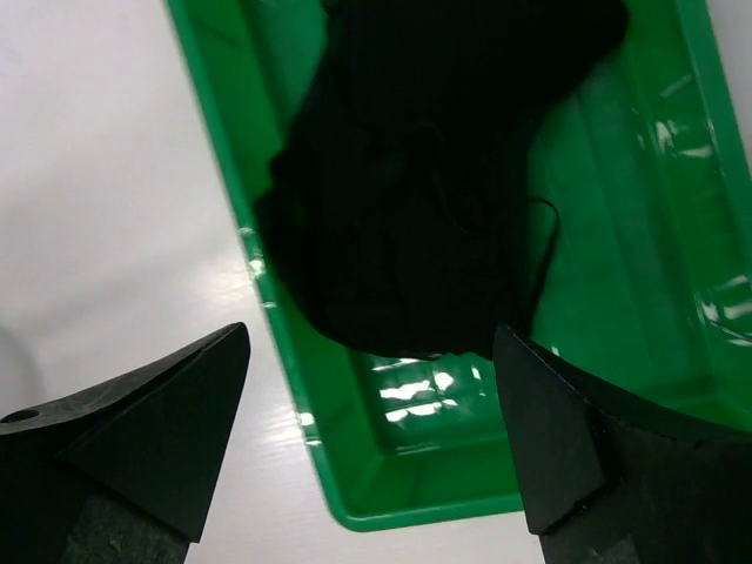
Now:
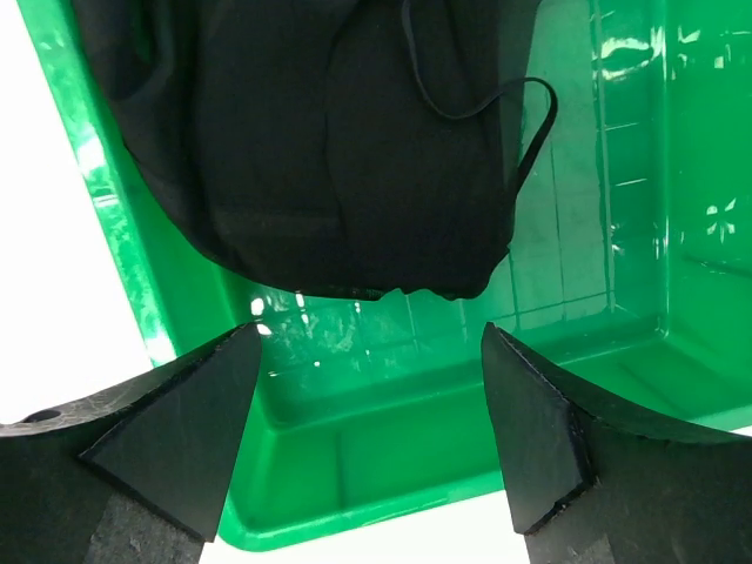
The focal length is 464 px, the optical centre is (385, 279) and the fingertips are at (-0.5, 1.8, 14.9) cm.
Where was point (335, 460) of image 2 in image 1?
[415, 475]
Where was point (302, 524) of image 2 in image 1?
[383, 515]
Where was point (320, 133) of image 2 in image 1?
[387, 254]
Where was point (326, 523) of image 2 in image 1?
[400, 516]
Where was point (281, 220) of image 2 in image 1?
[364, 308]
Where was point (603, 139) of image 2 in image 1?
[615, 234]
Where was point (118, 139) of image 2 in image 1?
[275, 272]
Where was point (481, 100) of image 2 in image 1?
[494, 218]
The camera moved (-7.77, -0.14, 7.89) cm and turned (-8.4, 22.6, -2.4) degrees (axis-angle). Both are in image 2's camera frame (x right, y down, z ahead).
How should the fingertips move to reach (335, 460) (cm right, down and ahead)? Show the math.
Match in image 1: (415, 475)
Lens distortion: small
Corrected for the turn = (415, 475) rotated by (8.4, -22.6, 2.4) degrees = (222, 404)
Parallax in x = 222 - 335 = -113 px
Pixels from centre = 222 - 385 = -163 px
Depth = (focal length * move right - pixels from centre * move ahead) / parallax = (464 * (-7.77) - (-163) * 7.89) / (-113) = (-3605.28 - (-1286.07)) / (-113) = -2319.21 / (-113) = 20.5 cm
Right of the camera = (x - centre x) * depth / focal length = (335 - 385) * 20.5 / 464 = -2.2 cm
Down from the camera = (y - centre y) * depth / focal length = (460 - 279) * 20.5 / 464 = 8.0 cm
From the fingertips = (right, down, depth) - fingertips = (-2.2, 8.0, 20.5) - (-0.5, 1.8, 14.9) = (-1.7, 6.2, 5.6) cm
Between the fingers? no
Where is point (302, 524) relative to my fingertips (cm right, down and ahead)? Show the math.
Match in image 1: (383, 515)
Lens distortion: small
Corrected for the turn = (383, 515) rotated by (8.4, -22.6, 2.4) degrees = (187, 446)
Parallax in x = 187 - 302 = -115 px
Pixels from centre = 187 - 385 = -198 px
Depth = (focal length * move right - pixels from centre * move ahead) / parallax = (464 * (-7.77) - (-198) * 7.89) / (-115) = (-3605.28 - (-1562.22)) / (-115) = -2043.06 / (-115) = 17.8 cm
Right of the camera = (x - centre x) * depth / focal length = (302 - 385) * 17.8 / 464 = -3.2 cm
Down from the camera = (y - centre y) * depth / focal length = (524 - 279) * 17.8 / 464 = 9.4 cm
From the fingertips = (right, down, depth) - fingertips = (-3.2, 9.4, 17.8) - (-0.5, 1.8, 14.9) = (-2.7, 7.6, 2.9) cm
Between the fingers? no
